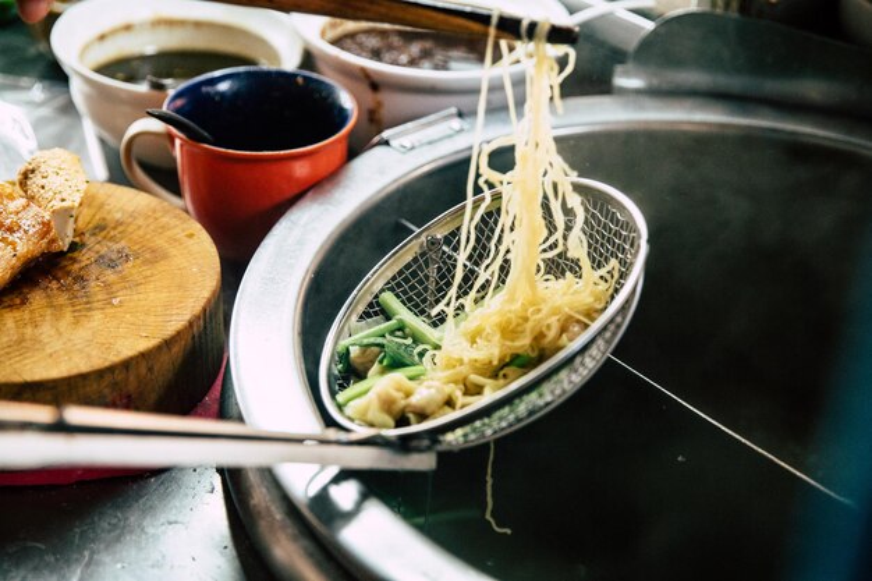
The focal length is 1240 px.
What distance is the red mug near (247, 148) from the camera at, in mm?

654 millimetres

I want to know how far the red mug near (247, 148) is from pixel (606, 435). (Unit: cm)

24.5 centimetres

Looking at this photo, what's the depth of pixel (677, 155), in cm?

68.6 centimetres

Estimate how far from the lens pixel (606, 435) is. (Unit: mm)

667 millimetres

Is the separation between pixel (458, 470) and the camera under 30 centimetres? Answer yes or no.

No

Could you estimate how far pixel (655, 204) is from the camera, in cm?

69.2 centimetres

